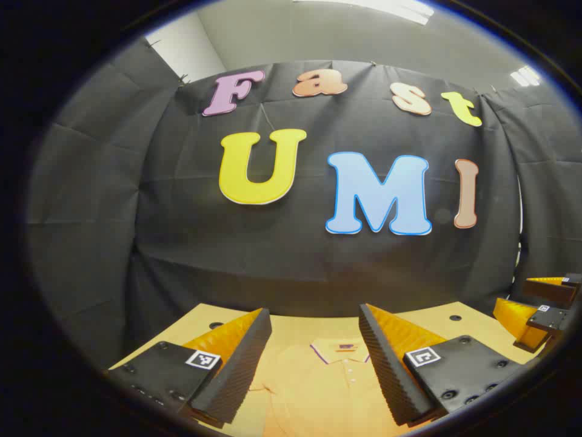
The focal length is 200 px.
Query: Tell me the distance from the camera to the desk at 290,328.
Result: I'd say 0.560 m.
